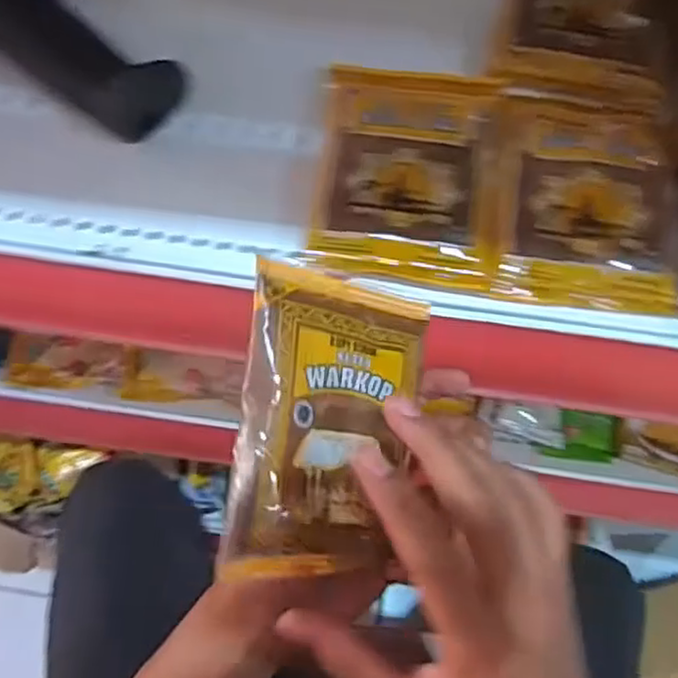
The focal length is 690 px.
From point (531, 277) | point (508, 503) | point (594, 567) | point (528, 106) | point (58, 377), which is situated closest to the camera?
point (508, 503)

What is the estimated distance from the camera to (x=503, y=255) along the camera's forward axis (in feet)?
1.176

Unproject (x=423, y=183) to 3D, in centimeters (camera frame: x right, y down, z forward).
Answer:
(4.3, -7.8, 37.1)

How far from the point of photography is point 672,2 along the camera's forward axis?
16.05 inches

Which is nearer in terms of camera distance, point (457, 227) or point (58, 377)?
point (457, 227)

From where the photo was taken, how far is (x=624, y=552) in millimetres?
938

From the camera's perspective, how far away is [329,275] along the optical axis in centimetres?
29.6

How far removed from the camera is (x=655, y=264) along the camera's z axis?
35.8 cm

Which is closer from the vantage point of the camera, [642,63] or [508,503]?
[508,503]

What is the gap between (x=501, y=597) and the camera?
232 millimetres

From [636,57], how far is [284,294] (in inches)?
10.47

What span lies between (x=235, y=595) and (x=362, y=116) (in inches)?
10.01

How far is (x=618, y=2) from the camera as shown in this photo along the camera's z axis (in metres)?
0.418

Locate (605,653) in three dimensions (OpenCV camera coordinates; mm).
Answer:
(266, 317, 662)

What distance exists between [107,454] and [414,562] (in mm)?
556

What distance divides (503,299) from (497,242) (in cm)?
2.9

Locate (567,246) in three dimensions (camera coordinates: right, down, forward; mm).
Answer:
(116, -45, 362)

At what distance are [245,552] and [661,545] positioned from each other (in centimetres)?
83.6

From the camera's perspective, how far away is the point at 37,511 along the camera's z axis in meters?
0.815

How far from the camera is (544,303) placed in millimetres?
364

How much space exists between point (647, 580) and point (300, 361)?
851 mm

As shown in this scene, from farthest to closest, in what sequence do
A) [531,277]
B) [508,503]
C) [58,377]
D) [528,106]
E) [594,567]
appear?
[594,567] → [58,377] → [528,106] → [531,277] → [508,503]

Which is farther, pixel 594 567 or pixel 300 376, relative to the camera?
pixel 594 567
